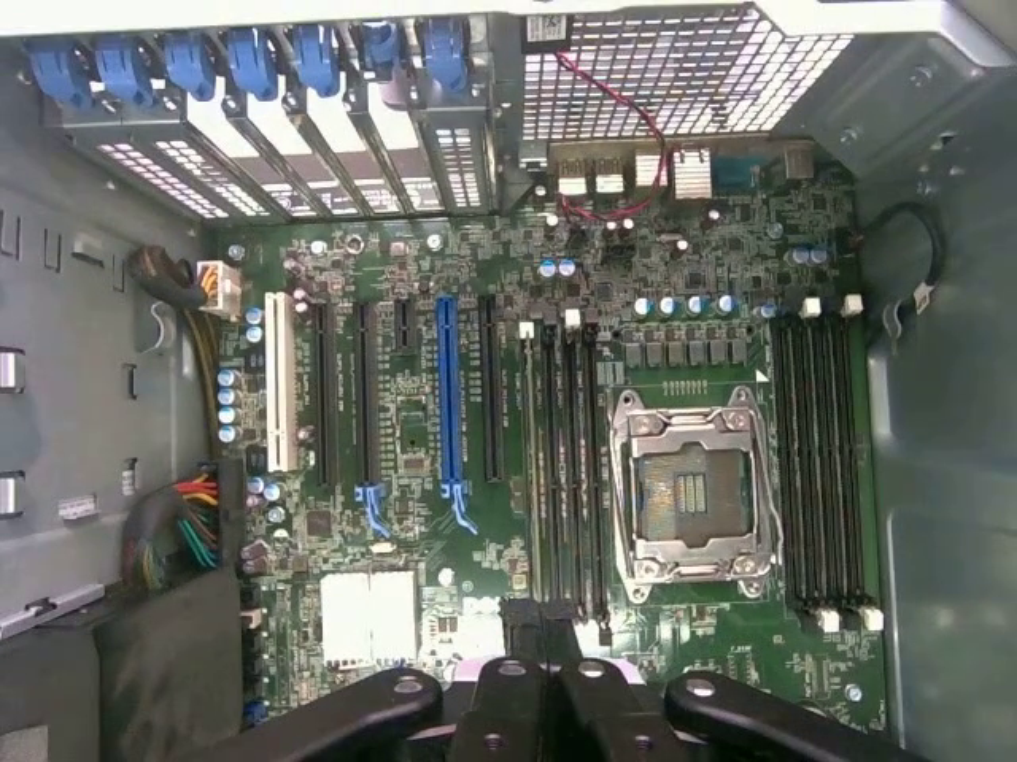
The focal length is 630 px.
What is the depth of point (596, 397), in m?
0.303
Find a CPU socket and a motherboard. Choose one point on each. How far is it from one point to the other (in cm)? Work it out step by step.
CPU socket: pixel (690, 469), depth ≈ 30.2 cm
Motherboard: pixel (534, 404), depth ≈ 30.6 cm
Difference across the image ≈ 8.1 cm
Depth difference = 30.6 - 30.2 = 0.4 cm
Total distance = sqrt(difference across the image^2 + depth difference^2) = sqrt(8.1^2 + 0.4^2) = 8.1 cm
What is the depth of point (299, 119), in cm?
21.1
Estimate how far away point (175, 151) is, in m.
0.229
